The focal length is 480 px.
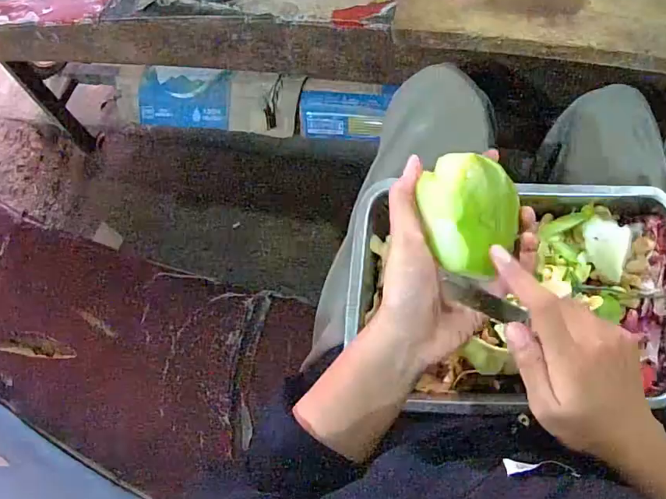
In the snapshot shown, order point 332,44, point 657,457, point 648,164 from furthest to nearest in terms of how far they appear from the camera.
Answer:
point 332,44 > point 648,164 > point 657,457

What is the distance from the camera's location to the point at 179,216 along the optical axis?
48.19 inches

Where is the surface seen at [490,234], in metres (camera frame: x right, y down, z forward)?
(0.101, -0.008, 0.298)

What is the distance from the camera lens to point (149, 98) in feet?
4.01

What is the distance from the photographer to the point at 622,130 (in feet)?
1.43

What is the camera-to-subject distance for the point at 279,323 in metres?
0.69

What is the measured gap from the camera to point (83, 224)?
4.650 ft

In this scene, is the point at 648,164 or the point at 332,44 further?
the point at 332,44

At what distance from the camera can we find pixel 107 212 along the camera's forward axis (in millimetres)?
1390

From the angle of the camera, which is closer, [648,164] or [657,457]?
[657,457]

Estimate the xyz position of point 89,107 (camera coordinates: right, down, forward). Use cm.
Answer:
(-90.9, -44.6, 151.9)

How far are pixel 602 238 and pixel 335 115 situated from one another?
748 mm

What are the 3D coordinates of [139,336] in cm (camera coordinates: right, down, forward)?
(-32.4, 14.9, 74.0)

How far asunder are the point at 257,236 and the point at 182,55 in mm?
453

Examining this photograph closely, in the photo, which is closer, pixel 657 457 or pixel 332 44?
pixel 657 457

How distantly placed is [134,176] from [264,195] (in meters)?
0.50

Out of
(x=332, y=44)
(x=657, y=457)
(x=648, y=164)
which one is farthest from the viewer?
(x=332, y=44)

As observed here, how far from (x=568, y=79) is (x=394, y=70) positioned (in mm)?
255

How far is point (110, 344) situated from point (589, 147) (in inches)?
30.40

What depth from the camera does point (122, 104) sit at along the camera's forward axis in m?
1.30

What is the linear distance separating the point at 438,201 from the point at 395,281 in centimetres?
6.0

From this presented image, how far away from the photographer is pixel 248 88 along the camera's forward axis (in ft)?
3.54

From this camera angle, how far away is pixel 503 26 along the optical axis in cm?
47.3
